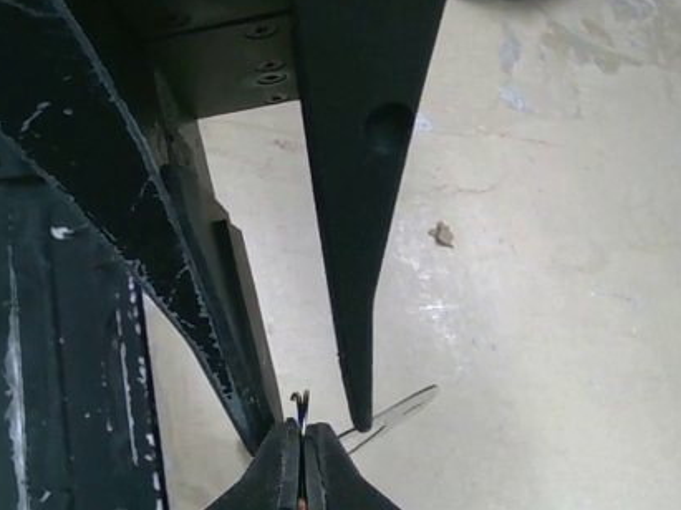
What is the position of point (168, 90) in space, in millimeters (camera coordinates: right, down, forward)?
(-35, -33, 144)

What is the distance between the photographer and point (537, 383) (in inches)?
15.68

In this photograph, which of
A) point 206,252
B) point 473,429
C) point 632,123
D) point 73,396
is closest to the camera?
point 206,252

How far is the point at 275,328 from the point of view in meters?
0.384

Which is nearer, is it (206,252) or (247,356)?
(206,252)

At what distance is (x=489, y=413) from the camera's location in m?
0.386

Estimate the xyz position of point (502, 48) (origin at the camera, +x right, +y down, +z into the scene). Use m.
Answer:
(0.109, -0.139, 0.494)

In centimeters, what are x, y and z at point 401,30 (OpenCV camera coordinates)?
(0.8, -2.9, 9.6)

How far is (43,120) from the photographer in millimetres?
100

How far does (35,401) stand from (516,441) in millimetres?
247

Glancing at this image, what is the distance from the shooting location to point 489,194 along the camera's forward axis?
44.4 centimetres

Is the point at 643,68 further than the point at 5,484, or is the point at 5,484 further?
the point at 643,68

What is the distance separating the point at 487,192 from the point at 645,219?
10.3cm

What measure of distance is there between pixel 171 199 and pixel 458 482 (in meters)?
0.293

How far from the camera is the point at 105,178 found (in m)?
0.111

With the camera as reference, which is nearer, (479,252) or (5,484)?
(5,484)

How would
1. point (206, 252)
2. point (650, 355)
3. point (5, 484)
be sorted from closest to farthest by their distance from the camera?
point (206, 252) → point (5, 484) → point (650, 355)

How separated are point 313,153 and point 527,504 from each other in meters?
0.311

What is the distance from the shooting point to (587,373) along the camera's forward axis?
40.6cm

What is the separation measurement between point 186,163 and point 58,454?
0.832 feet

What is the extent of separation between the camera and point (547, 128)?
473mm

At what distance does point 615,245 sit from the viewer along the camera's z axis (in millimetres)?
446

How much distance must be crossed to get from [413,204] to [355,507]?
13.69 inches
